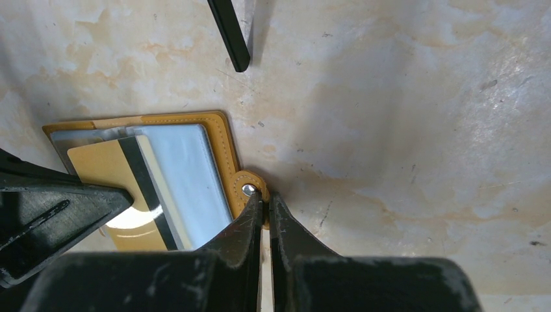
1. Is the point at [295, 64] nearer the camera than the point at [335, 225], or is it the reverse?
the point at [295, 64]
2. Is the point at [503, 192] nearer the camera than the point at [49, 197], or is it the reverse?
the point at [503, 192]
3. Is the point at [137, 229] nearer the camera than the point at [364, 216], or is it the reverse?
the point at [364, 216]
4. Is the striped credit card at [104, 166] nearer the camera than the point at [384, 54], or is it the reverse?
the point at [384, 54]
